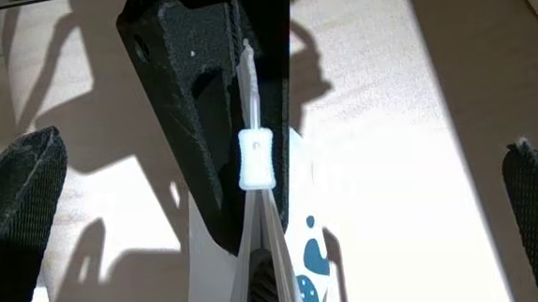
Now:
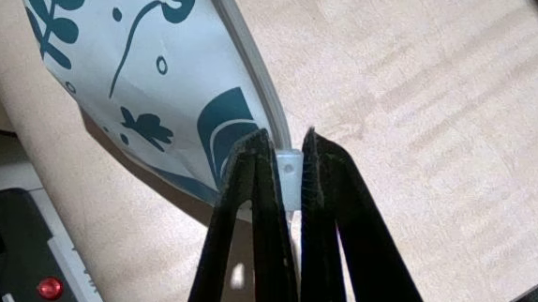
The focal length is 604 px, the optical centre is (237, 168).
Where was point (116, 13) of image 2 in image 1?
out of view
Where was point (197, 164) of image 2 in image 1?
out of view
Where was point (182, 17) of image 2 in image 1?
out of view
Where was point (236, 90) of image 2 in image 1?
out of view
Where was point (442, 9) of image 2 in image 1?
out of view
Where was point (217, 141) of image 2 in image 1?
out of view
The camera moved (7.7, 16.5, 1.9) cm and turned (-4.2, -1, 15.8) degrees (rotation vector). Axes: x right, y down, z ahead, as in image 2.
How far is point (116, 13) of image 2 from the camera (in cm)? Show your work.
Same point in image 1: out of view, so can't triangulate
Depth by eye: about 15.5 cm
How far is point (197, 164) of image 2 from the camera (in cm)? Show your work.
Same point in image 1: out of view, so can't triangulate
Depth by eye: about 16.6 cm
